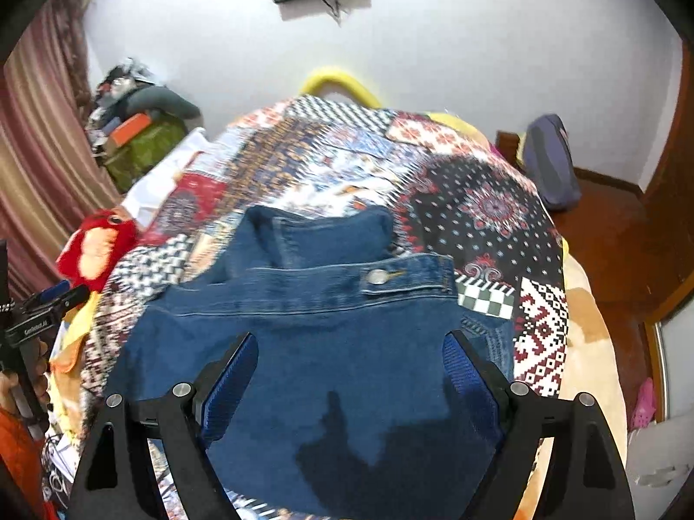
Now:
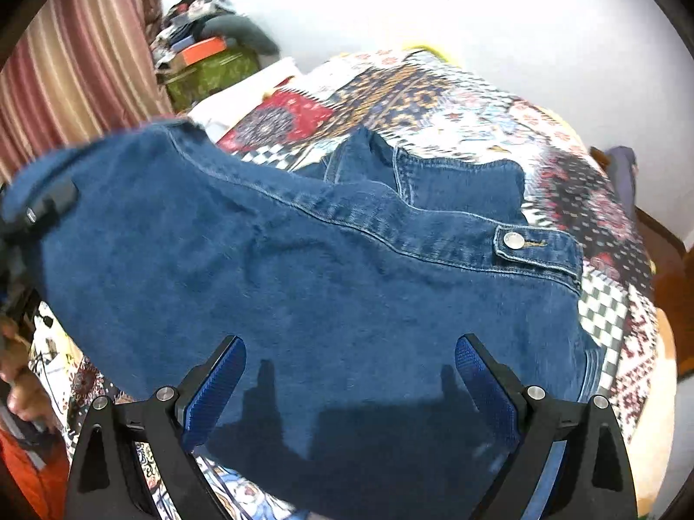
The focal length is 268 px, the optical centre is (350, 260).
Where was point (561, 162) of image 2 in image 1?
[433, 173]
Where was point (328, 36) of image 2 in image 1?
[240, 89]
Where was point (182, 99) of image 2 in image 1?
[123, 177]
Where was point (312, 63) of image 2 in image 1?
[232, 118]
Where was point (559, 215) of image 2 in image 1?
[419, 236]
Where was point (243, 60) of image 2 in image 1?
[169, 128]
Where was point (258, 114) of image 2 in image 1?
[170, 201]
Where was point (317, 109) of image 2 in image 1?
[214, 186]
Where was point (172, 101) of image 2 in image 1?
[114, 181]
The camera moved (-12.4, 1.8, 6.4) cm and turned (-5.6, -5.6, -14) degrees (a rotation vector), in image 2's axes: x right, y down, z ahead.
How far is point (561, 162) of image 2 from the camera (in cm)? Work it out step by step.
Match in image 1: (433, 173)
Lens distortion: too large to triangulate
Estimated depth: about 29.8 cm
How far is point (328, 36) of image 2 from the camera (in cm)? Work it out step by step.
Match in image 1: (240, 89)
Lens distortion: too large to triangulate
Estimated depth: about 105.1 cm
